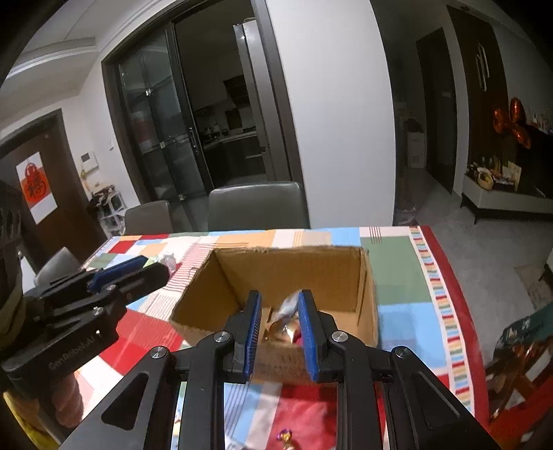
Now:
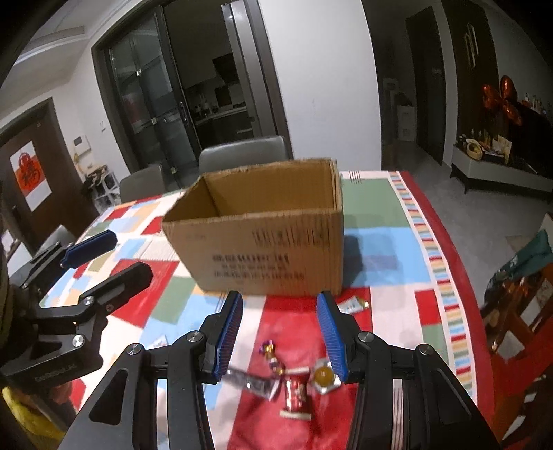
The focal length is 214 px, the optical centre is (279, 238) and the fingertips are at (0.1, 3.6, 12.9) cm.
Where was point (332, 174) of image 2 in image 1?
[361, 266]
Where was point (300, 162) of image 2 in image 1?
[326, 248]
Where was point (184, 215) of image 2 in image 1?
[196, 310]
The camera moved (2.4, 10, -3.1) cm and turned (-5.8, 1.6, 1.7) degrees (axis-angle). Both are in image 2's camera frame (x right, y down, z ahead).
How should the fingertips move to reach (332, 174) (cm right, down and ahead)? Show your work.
Same point in image 1: (361, 266)
Lens distortion: small
Corrected for the turn = (361, 266) rotated by (5.8, -1.6, -1.7) degrees = (354, 242)
Parallax in y = 242 - 174 = 68 px
Pixels from centre = 242 - 238 = 4 px
Depth = (focal length × move down - pixels from centre × move ahead) / parallax = (214 × 10 - 4 × (-3.1)) / 68 = (2140 - (-12.4)) / 68 = 2152.4 / 68 = 31.7 cm
Right of the camera ≈ 8.2 cm
Down from the camera ≈ -9.9 cm
From the fingertips = (right, down, depth) - fingertips = (8.2, -9.9, 31.7) - (0.1, 3.6, 12.9) = (8.1, -13.5, 18.8) cm
Between the fingers? no
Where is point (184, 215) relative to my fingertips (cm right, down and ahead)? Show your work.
Same point in image 1: (196, 310)
Lens distortion: too large to triangulate
Estimated depth ≈ 30.8 cm
Right of the camera ≈ -14.8 cm
Down from the camera ≈ -3.6 cm
From the fingertips = (right, down, depth) - fingertips = (-14.8, -3.6, 30.8) - (0.1, 3.6, 12.9) = (-14.9, -7.2, 17.9) cm
Between the fingers? no
